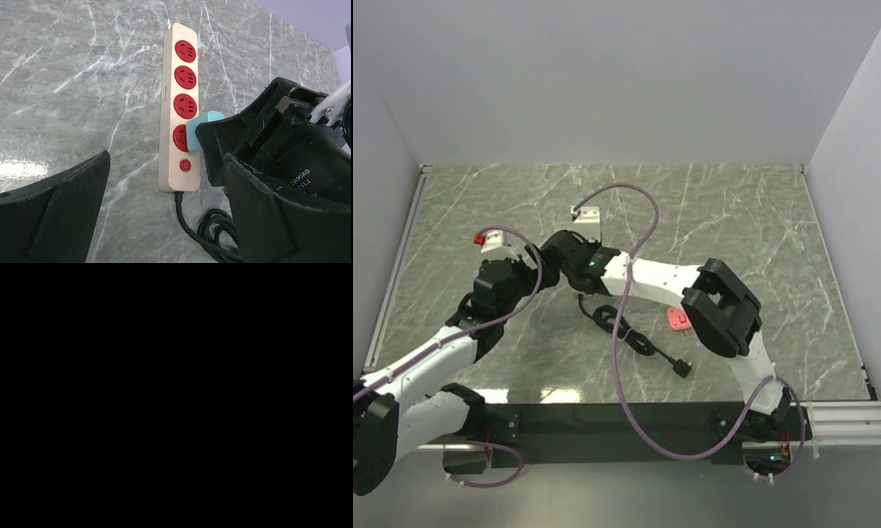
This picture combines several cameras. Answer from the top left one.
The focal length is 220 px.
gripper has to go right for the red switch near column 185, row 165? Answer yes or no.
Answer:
Yes.
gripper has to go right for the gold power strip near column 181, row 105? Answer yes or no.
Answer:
Yes.
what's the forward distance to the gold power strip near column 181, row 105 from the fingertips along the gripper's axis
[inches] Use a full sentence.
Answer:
Ignoring sideways offset, the gold power strip near column 181, row 105 is ahead of the fingertips along the tool axis by 5.0 in.
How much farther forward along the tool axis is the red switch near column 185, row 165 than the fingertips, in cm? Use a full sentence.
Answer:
Along the tool axis, the red switch near column 185, row 165 sits beyond the tool tip by 5.7 cm.
